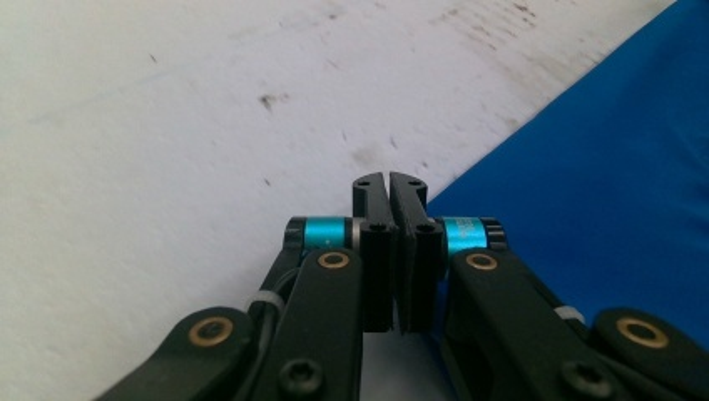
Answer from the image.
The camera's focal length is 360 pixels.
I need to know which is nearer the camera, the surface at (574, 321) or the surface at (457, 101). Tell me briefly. The surface at (574, 321) is closer to the camera.
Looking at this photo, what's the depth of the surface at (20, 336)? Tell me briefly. I'd estimate 3.9 inches.
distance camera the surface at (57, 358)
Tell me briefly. It's 3.9 inches away.
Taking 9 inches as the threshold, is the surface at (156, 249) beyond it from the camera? Nope.
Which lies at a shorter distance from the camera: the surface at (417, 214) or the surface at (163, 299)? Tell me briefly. The surface at (417, 214).
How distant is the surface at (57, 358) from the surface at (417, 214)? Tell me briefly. My estimate is 4.1 inches.
